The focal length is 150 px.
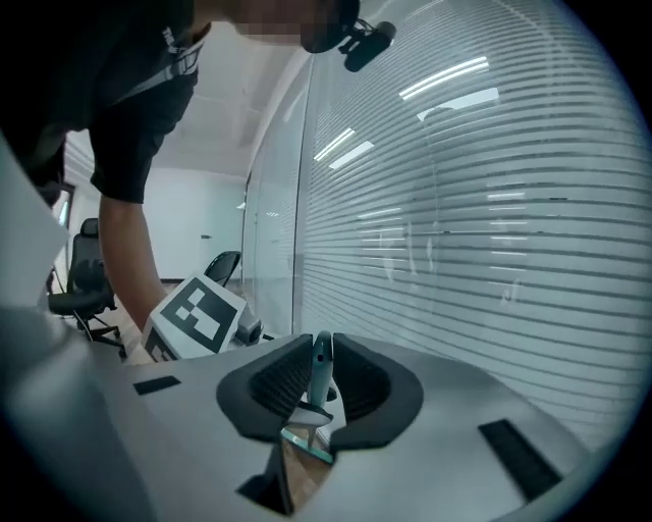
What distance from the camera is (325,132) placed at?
0.515 metres

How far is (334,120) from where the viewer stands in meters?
0.466

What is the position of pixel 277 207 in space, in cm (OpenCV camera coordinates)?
(-31.4, -32.3, 95.0)

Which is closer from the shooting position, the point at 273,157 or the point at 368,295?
the point at 368,295

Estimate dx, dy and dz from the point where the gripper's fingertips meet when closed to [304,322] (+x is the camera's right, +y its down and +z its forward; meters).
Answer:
(-0.091, 0.241, 0.550)

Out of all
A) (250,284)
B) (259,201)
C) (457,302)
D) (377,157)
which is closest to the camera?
(457,302)

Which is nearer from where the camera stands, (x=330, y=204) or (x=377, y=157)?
(x=377, y=157)

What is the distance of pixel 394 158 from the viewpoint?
0.289 m

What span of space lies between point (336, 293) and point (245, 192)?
12.899 feet

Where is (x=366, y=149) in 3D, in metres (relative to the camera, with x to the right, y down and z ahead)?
(0.108, -0.288, 0.355)

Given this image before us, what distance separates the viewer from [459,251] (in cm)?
19.7

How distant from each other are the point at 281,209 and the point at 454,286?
88.8 centimetres

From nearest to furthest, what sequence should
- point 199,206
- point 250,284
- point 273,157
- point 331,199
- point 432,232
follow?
point 432,232 < point 331,199 < point 273,157 < point 250,284 < point 199,206

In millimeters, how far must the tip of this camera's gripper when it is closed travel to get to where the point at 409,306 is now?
238

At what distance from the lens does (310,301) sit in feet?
1.989

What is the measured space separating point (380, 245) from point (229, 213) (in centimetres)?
401.9

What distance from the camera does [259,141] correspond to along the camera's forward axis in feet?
7.206

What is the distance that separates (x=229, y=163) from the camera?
3121 mm

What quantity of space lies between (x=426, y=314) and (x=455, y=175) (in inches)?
9.64

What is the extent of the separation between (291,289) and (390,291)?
0.535 metres

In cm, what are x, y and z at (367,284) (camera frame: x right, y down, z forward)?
(10.1, 6.8, 36.4)

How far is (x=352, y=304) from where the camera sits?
40.4cm

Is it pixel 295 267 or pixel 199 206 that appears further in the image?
pixel 199 206

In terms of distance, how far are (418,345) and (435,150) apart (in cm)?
36.7

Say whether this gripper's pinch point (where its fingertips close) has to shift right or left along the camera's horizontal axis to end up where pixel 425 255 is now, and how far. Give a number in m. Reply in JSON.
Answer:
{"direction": "right", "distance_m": 0.184}

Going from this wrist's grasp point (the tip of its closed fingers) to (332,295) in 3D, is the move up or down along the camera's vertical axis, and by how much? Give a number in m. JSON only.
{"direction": "down", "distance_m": 0.068}

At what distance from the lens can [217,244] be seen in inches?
130.62
